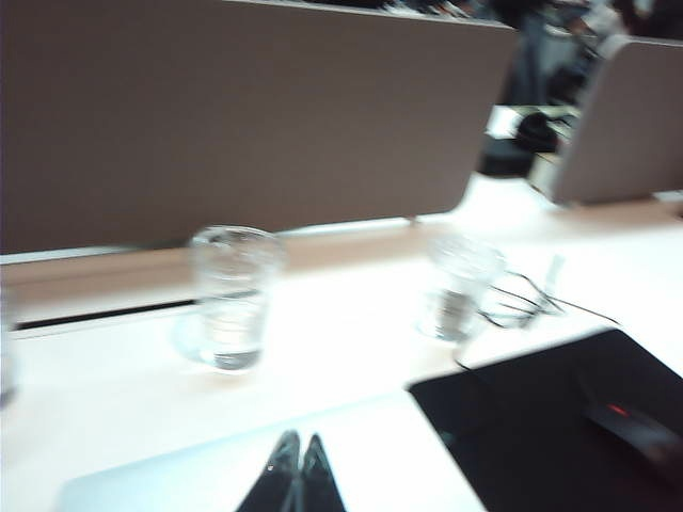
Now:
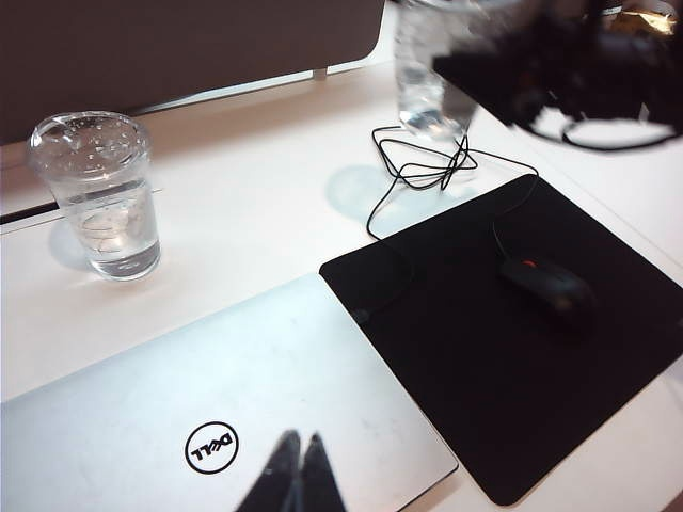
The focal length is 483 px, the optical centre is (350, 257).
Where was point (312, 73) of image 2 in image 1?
[403, 220]
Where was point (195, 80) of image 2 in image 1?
[309, 216]
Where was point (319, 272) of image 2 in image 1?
[409, 390]
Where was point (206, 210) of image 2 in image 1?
[306, 322]
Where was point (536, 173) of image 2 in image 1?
[621, 328]
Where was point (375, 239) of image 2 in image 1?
[461, 367]
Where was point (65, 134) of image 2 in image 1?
[223, 241]
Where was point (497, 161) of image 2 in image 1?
[582, 313]
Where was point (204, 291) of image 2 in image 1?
[298, 394]
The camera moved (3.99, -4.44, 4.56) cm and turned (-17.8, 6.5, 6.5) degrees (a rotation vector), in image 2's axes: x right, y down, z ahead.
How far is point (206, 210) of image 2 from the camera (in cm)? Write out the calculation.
In image 1: (306, 322)
Lens distortion: small
Corrected for the turn = (306, 322) rotated by (17.8, -6.5, -6.5) degrees = (248, 179)
Parallax in x = 248 - 206 = 42 px
Pixels from centre = 248 - 350 = -102 px
Depth = (focal length * move right - pixels from centre * move ahead) / parallax = (483 * 3.99 - (-102) * 4.56) / 42 = (1927.17 - (-465.12)) / 42 = 2392.29 / 42 = 57.0 cm
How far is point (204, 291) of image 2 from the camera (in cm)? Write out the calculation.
In image 1: (298, 394)
Lens distortion: small
Corrected for the turn = (298, 394) rotated by (17.8, -6.5, -6.5) degrees = (252, 250)
Parallax in x = 252 - 204 = 48 px
Pixels from centre = 252 - 350 = -98 px
Depth = (focal length * move right - pixels from centre * move ahead) / parallax = (483 * 3.99 - (-98) * 4.56) / 48 = (1927.17 - (-446.88)) / 48 = 2374.05 / 48 = 49.5 cm
